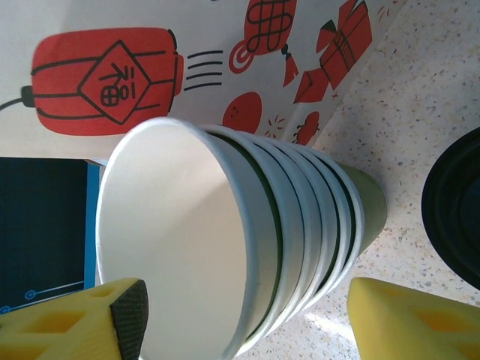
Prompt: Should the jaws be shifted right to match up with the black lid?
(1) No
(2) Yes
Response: (2) Yes

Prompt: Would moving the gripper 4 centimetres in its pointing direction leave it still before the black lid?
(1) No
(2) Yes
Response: (2) Yes

